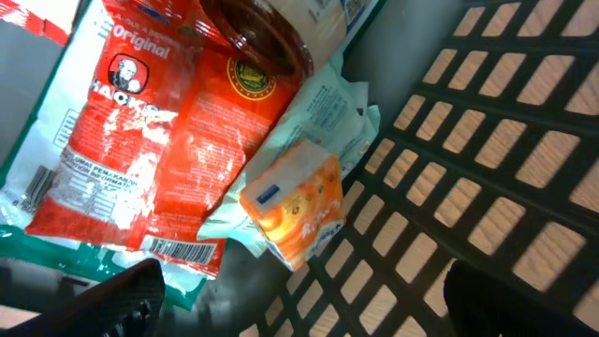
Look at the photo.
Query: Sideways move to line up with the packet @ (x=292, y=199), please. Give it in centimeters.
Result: left 0.4 centimetres
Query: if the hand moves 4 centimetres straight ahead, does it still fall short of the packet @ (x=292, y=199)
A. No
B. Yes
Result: B. Yes
